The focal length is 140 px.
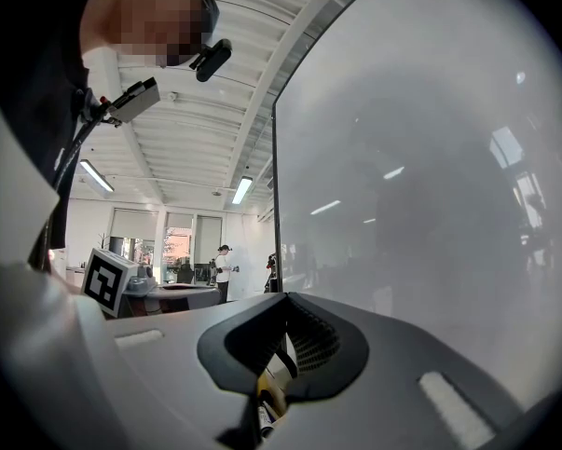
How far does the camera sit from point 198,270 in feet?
11.583

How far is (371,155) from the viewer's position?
125 mm

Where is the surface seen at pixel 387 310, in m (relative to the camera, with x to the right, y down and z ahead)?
(0.099, 0.081, 0.100)

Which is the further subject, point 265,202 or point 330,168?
point 265,202

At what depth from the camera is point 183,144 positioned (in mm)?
1755

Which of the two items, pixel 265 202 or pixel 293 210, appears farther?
pixel 265 202

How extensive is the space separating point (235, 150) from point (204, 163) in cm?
78.8

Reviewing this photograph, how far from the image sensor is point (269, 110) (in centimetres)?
139.8

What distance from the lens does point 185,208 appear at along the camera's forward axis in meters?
3.607

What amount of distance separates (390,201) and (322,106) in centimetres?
20.4

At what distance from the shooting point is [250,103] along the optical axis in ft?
3.940

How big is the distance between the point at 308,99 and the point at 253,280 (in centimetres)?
387.5

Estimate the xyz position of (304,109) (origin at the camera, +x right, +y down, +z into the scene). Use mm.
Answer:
(46, -241, 242)

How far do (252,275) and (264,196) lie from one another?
6.937ft

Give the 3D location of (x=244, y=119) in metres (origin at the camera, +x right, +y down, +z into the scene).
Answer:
(-0.431, -1.219, 1.389)

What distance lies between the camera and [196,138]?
169.3cm

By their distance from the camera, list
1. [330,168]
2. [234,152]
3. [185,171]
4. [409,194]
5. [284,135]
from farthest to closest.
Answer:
[185,171]
[234,152]
[284,135]
[330,168]
[409,194]

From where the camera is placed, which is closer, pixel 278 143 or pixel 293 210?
pixel 293 210

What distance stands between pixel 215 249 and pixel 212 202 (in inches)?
51.39

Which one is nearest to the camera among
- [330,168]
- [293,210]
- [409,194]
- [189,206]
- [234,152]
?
[409,194]

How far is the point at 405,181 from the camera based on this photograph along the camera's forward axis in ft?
0.313

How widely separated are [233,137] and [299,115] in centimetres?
198.5

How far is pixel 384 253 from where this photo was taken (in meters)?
0.112
